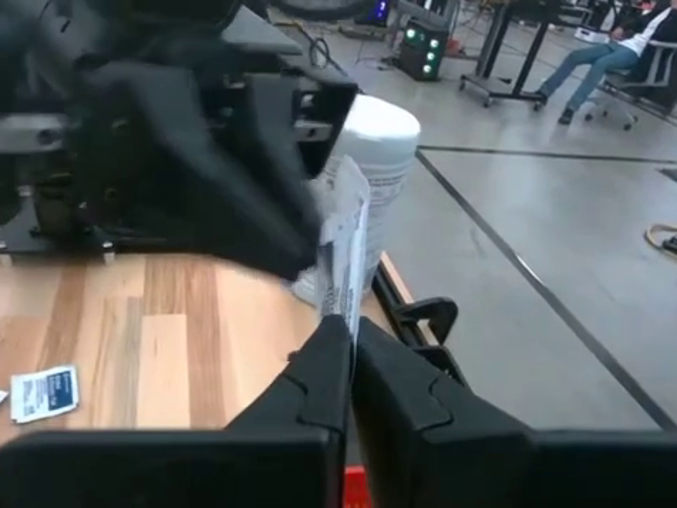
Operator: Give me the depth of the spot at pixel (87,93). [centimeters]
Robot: 13.4 centimeters
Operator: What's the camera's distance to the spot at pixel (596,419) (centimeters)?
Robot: 163.4 centimeters
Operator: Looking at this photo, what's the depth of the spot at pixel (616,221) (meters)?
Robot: 2.943 meters
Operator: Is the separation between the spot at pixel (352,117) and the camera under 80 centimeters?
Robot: yep
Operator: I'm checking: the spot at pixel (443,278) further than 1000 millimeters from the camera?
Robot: yep
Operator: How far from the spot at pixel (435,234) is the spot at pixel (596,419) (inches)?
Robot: 42.5 inches
